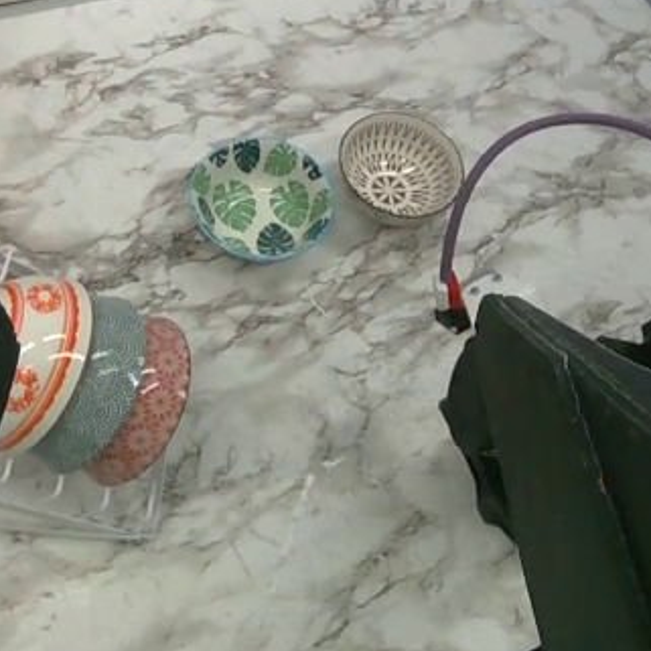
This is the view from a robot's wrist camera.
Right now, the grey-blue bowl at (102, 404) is 34.5 centimeters from the gripper tips.
